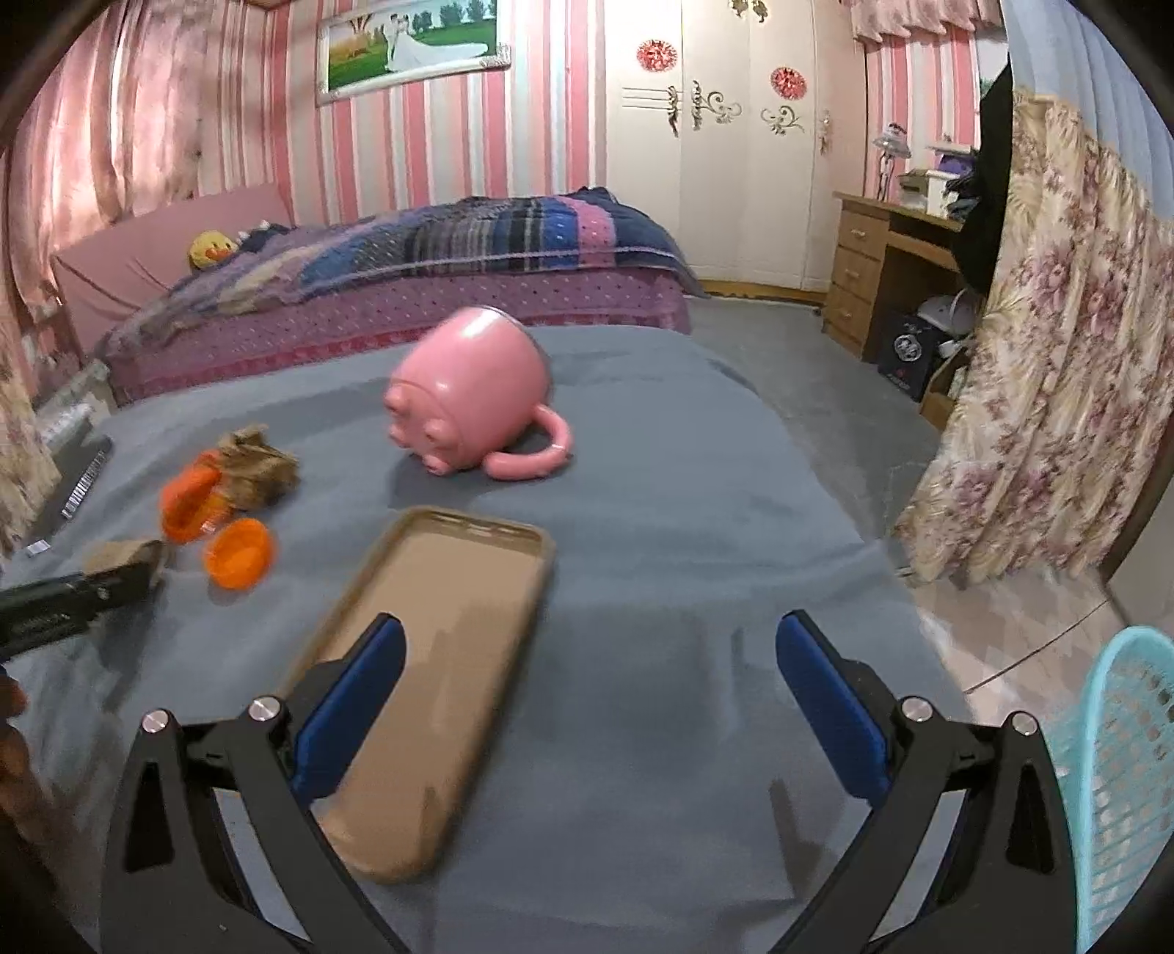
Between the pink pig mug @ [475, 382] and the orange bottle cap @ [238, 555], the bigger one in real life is the pink pig mug.
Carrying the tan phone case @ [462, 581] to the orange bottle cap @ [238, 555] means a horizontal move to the left in the frame.
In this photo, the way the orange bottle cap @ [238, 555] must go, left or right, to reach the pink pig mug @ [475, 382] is right.
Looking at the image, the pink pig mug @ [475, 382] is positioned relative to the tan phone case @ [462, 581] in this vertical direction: up.
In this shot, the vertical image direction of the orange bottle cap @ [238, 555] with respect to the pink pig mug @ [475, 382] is down.
